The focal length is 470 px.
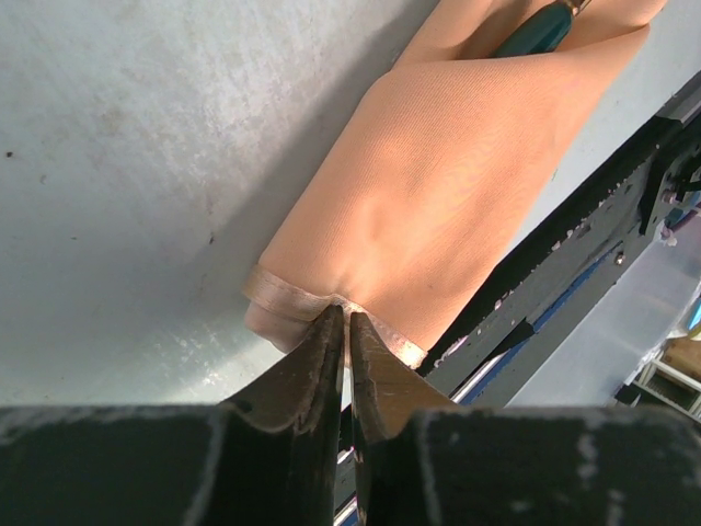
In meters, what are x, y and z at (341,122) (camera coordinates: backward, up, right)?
(-0.127, 0.038, -0.003)

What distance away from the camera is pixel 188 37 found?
0.303 ft

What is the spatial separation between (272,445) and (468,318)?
0.211m

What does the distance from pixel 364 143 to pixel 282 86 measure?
2.4 centimetres

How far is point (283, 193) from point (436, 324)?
0.253 ft

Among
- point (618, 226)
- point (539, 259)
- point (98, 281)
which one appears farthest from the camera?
point (618, 226)

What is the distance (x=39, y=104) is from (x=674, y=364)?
4807 mm

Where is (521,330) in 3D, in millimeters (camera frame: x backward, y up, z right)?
(-291, -42, 106)

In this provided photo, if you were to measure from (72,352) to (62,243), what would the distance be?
2.8 cm

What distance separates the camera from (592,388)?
54.7cm

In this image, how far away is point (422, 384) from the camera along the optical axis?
0.291ft

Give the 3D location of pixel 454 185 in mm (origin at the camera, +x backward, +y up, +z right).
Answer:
(-138, 23, 30)

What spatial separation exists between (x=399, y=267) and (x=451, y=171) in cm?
3.2

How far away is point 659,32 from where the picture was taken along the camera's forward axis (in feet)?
0.772

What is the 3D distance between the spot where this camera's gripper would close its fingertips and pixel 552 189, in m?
0.146

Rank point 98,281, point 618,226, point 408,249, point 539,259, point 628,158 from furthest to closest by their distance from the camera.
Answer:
point 618,226 → point 628,158 → point 539,259 → point 408,249 → point 98,281

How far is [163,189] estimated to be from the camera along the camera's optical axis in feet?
0.338

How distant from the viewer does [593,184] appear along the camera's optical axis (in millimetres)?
282

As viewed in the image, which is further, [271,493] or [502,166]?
[502,166]

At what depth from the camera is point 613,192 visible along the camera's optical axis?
0.957 feet

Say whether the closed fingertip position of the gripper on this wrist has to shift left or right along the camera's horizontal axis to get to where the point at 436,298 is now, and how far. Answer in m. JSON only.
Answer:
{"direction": "right", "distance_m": 0.033}

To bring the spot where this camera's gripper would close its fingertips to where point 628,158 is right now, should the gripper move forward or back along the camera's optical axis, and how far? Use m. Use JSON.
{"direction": "forward", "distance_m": 0.152}

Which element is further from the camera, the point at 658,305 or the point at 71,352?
the point at 658,305

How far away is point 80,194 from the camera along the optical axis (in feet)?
0.303

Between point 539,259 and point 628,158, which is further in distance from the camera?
point 628,158

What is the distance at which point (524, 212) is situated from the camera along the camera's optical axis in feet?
0.561

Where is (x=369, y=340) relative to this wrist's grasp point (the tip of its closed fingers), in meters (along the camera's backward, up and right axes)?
(0.035, 0.000, 0.007)
